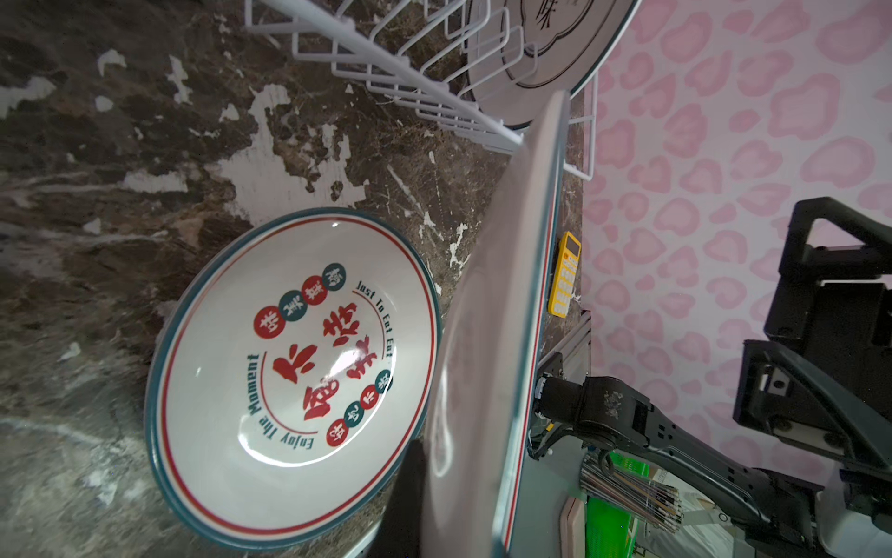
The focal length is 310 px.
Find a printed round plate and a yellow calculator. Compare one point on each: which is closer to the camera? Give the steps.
Printed round plate: pixel (286, 400), depth ≈ 19.9 cm
Yellow calculator: pixel (568, 254), depth ≈ 56.4 cm
Comparison: 19.9 < 56.4
Closer to the camera: printed round plate
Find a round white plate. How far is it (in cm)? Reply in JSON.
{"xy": [577, 29], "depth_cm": 23.0}
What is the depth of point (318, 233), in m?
0.195
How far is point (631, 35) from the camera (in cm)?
61.7
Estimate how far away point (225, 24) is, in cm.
17.2
